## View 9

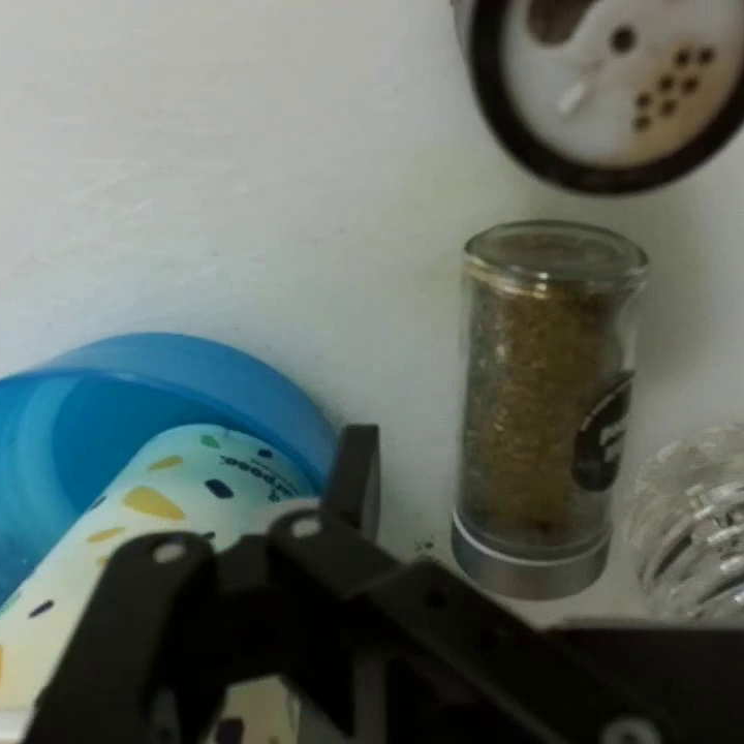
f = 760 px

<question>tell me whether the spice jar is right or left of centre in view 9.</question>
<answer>right</answer>
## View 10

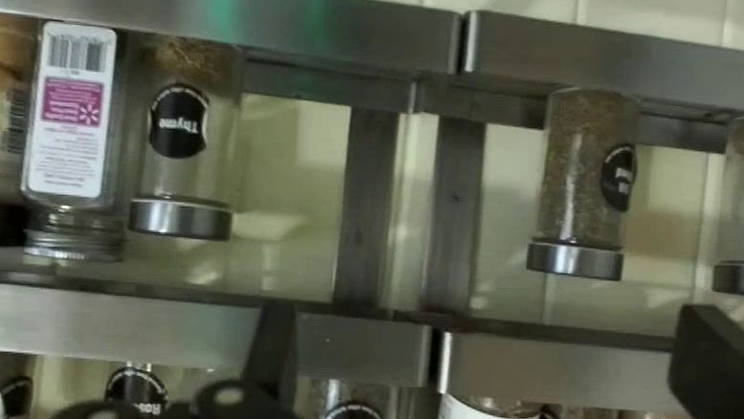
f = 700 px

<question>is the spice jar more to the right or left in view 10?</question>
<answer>left</answer>
